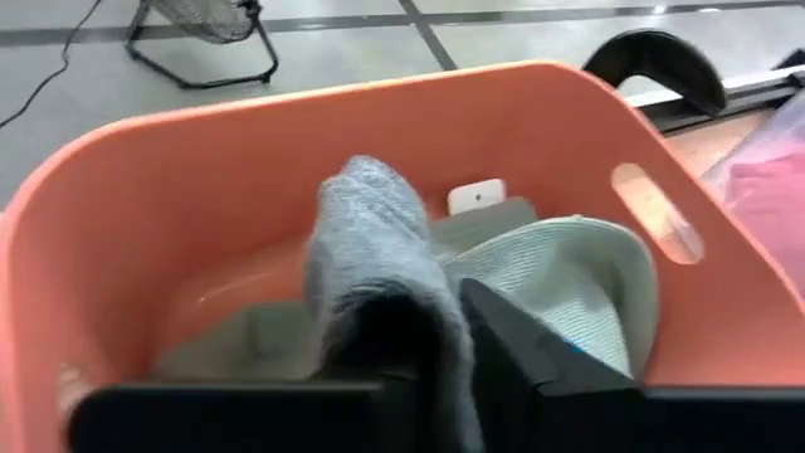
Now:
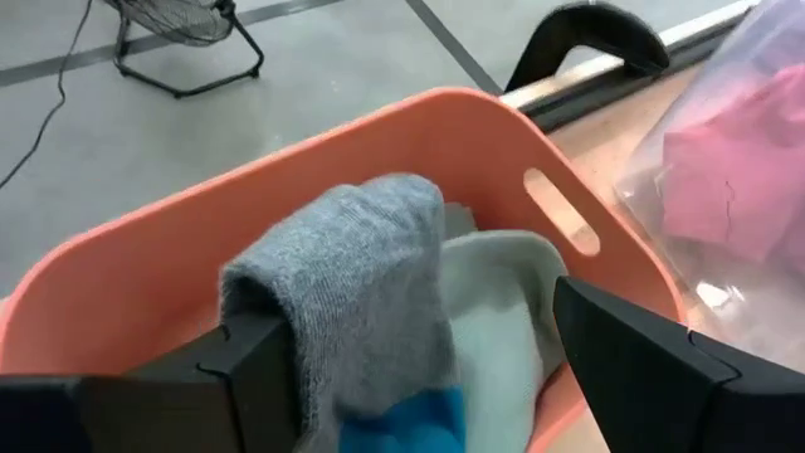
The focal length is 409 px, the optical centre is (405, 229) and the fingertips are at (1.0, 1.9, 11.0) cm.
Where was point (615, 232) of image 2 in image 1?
[726, 238]
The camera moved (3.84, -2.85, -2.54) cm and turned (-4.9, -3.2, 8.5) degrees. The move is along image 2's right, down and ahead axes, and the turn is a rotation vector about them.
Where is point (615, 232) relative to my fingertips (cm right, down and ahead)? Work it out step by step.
Same point in image 1: (726, 238)
Lens distortion: small
With the camera's turn undone = (726, 238) rotated by (4.9, 3.2, -8.5) degrees = (762, 151)
Parallax in x = 762 - 615 = 147 px
Pixels from centre = 762 - 405 = 357 px
Depth = (focal length * move right - pixels from centre * move ahead) / parallax = (409 * 3.84 - 357 * (-2.54)) / 147 = (1570.56 - (-906.78)) / 147 = 2477.34 / 147 = 16.9 cm
Right of the camera = (x - centre x) * depth / focal length = (615 - 405) * 16.9 / 409 = 8.7 cm
Down from the camera = (y - centre y) * depth / focal length = (232 - 229) * 16.9 / 409 = 0.1 cm
Offset = (right, down, depth) - fingertips = (8.7, 0.1, 16.9) - (1.0, 1.9, 11.0) = (7.7, -1.8, 5.9) cm
Between the fingers? no
